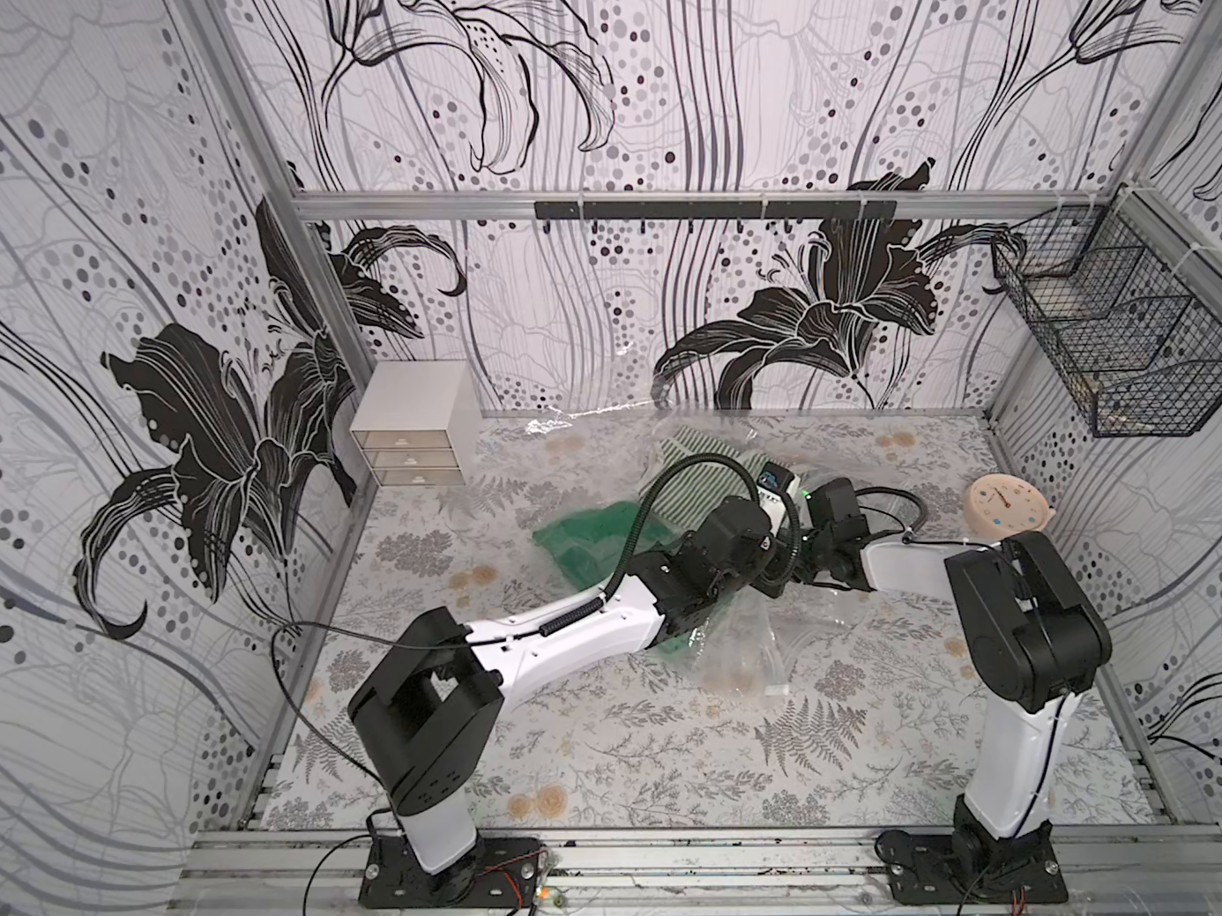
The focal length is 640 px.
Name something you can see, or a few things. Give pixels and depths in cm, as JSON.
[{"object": "white three-drawer organizer", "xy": [415, 422], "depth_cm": 102.5}]
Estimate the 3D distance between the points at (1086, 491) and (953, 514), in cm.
20.0
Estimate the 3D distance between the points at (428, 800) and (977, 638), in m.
0.46
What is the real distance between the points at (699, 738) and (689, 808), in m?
0.09
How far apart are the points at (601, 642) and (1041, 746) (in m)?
0.40
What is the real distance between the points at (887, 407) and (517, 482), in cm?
72.8
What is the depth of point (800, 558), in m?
0.90
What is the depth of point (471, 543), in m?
1.05
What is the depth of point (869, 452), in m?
1.17
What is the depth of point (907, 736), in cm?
85.4
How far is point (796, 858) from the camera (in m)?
0.76
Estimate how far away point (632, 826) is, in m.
0.79
